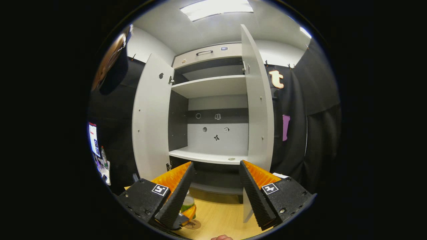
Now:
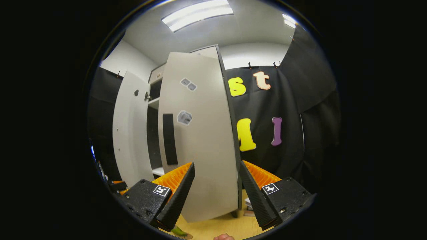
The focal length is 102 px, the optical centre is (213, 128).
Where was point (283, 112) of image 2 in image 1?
[291, 111]
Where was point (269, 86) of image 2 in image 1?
[282, 85]
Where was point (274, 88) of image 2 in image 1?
[286, 88]
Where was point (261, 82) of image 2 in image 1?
[275, 80]
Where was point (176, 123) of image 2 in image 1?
moved
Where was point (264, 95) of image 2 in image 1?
[277, 93]
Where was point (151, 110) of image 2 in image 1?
[174, 94]
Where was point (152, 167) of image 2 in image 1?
[170, 149]
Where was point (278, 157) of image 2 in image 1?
[282, 151]
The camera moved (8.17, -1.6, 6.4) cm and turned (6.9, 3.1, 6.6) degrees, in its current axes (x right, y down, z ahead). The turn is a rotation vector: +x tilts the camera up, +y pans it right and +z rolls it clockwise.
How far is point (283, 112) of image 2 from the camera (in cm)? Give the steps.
In image 1: (291, 111)
Lens distortion: too large to triangulate
Estimated depth ≈ 72.1 cm
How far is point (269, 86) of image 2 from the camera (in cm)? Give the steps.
In image 1: (282, 85)
Lens distortion: too large to triangulate
Estimated depth ≈ 75.4 cm
